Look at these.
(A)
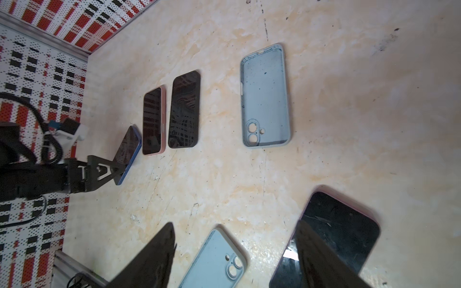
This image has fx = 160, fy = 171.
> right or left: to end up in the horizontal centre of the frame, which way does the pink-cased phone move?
right
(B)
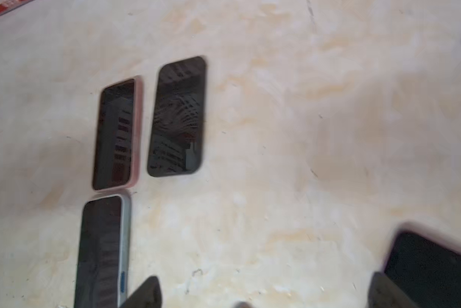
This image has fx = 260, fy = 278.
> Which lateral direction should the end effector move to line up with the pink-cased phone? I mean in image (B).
left
